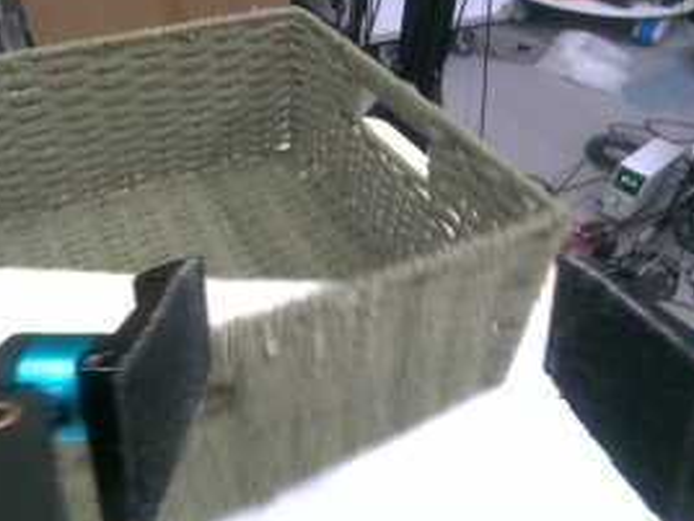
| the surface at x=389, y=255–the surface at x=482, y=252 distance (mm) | 151 |
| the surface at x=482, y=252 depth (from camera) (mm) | 225 |
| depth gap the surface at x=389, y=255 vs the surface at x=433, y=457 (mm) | 88 |
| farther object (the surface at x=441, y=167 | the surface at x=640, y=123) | surface at x=640, y=123 |
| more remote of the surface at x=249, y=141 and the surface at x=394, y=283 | surface at x=249, y=141 |
